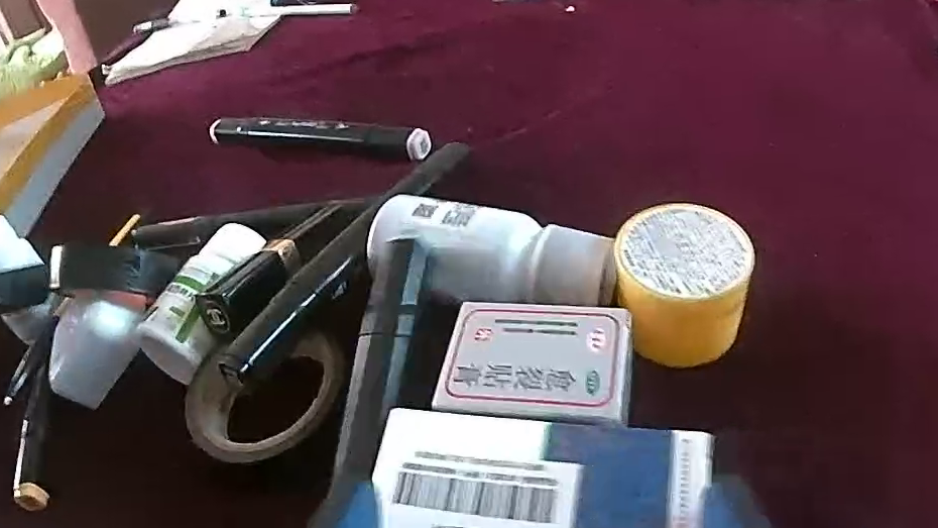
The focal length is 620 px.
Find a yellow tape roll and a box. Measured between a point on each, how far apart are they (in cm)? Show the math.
Yellow tape roll: at (686, 259), depth ≈ 17.2 cm
Box: at (518, 359), depth ≈ 15.2 cm
Gap in the image plane ≈ 5.4 cm
Depth gap = 17.2 − 15.2 = 2.0 cm
Total distance = √(gap in the image plane² + depth gap²) = √(5.4² + 2.0²) = 5.8 cm
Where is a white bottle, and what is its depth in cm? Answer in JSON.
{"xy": [177, 337], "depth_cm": 18.2}
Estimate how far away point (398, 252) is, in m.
0.192
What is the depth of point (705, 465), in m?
0.130
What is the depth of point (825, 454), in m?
0.162
